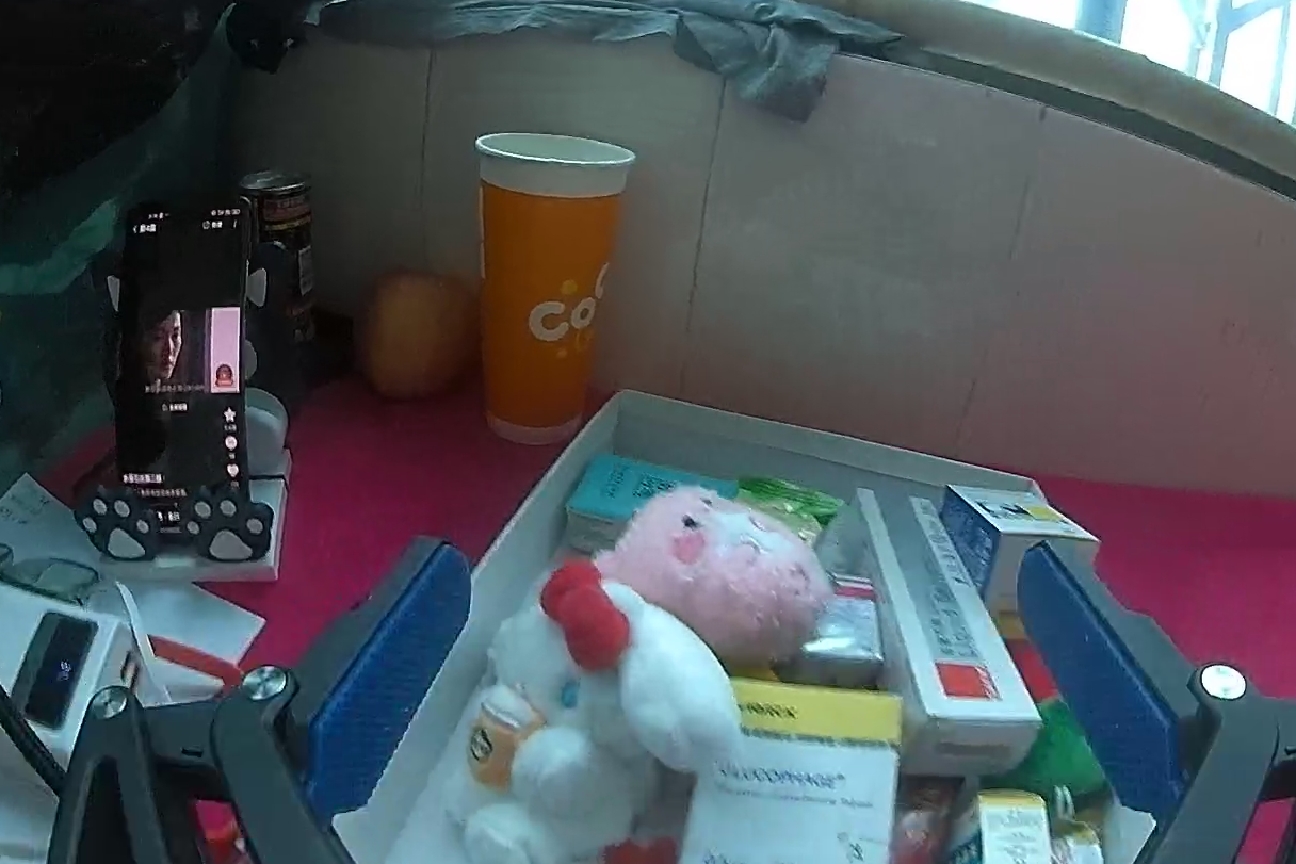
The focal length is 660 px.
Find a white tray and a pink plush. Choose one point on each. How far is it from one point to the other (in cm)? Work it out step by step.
White tray: pixel (570, 465), depth ≈ 30.4 cm
Pink plush: pixel (719, 572), depth ≈ 18.9 cm
Offset across the image ≈ 7.6 cm
Depth offset = 30.4 - 18.9 = 11.5 cm
Total distance = sqrt(offset across the image^2 + depth offset^2) = sqrt(7.6^2 + 11.5^2) = 13.8 cm
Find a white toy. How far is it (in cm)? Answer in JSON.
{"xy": [592, 705], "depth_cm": 15.1}
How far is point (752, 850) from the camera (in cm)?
13.8
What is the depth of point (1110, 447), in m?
0.43
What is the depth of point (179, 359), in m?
0.22
